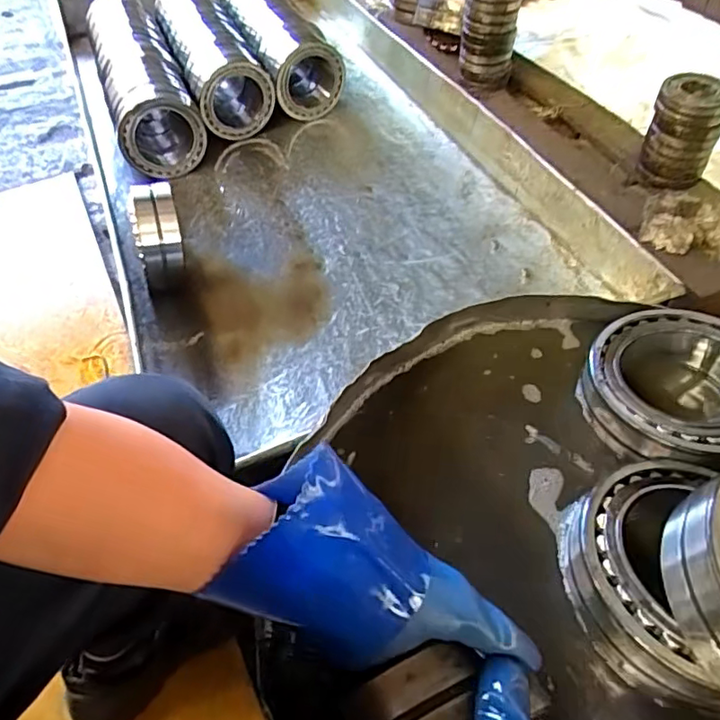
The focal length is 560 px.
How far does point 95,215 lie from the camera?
1163 mm

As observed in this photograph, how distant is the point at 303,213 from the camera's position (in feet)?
3.335

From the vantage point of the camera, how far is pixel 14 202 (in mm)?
1231

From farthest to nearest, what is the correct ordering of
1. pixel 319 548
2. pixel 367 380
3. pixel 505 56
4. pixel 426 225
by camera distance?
1. pixel 505 56
2. pixel 426 225
3. pixel 367 380
4. pixel 319 548

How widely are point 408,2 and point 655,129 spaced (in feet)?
2.046

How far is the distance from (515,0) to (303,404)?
891 millimetres

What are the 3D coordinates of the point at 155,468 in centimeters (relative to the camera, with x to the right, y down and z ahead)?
(-11.9, 6.3, 32.7)

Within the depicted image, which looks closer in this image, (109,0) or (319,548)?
(319,548)

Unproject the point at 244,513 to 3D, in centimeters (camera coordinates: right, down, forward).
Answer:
(-6.9, 9.2, 33.9)

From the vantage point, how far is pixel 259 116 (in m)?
1.155

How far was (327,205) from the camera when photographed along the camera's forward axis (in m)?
1.025

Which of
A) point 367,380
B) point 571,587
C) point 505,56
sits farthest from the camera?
point 505,56

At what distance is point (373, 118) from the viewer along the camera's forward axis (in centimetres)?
120.9

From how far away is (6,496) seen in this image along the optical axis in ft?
0.878

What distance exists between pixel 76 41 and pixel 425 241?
0.976 meters

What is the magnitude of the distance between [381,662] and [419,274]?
67.1 cm

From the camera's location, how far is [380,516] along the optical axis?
341 mm

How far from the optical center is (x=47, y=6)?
164.2cm

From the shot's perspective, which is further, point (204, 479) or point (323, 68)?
point (323, 68)

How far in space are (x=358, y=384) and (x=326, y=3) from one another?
1157 millimetres

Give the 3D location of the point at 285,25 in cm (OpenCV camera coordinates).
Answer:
(-14.9, -66.4, 108.7)

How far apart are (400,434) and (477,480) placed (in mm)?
81
